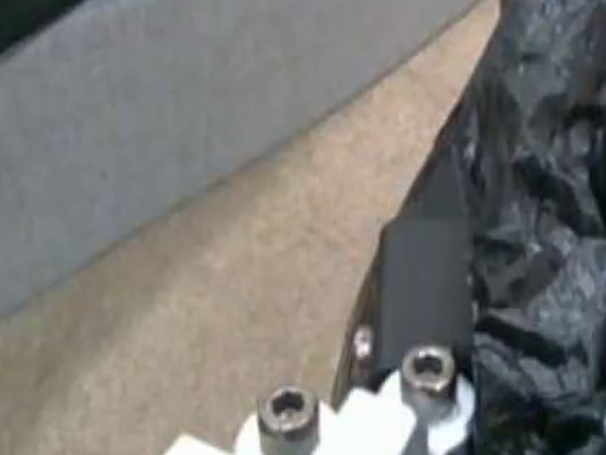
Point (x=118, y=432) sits 52.0cm from the camera.
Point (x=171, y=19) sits 50.4cm from the camera.
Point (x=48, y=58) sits 45.9cm from the camera.
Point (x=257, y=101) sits 60.3cm from the camera.
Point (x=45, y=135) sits 49.0cm from the camera.
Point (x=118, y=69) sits 49.9cm from the camera.
